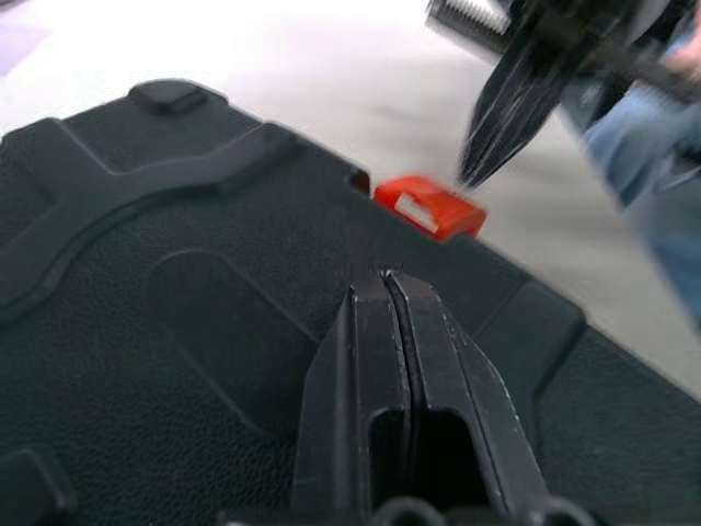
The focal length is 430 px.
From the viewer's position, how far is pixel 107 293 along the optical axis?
101mm

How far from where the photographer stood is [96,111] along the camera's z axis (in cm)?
15.1

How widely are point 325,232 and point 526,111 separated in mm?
109

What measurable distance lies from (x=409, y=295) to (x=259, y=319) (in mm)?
37

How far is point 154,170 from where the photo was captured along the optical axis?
0.423 ft

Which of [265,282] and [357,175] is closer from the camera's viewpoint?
[265,282]

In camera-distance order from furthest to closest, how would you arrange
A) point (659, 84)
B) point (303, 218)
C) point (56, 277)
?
1. point (659, 84)
2. point (303, 218)
3. point (56, 277)

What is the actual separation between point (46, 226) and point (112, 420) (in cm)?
6.0

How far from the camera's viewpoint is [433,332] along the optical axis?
7.1cm

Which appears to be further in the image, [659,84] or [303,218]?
[659,84]

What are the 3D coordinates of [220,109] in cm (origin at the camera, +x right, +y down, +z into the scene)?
(-4.7, -5.7, 15.6)

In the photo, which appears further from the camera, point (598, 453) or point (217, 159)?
point (217, 159)

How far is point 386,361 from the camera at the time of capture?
0.063 metres

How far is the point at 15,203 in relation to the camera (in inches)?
4.72

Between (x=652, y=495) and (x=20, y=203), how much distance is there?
0.556ft

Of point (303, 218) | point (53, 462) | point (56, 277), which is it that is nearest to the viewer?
point (53, 462)

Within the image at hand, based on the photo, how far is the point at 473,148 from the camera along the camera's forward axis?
0.578 ft

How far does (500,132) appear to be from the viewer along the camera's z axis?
6.90 inches

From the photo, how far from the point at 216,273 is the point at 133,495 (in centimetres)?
5.1

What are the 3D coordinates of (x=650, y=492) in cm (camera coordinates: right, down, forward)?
(5.9, 4.5, 8.4)

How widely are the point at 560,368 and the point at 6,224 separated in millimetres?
147

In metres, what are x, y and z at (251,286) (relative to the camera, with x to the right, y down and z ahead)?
(-0.025, 0.005, 0.107)

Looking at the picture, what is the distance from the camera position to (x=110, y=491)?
75mm
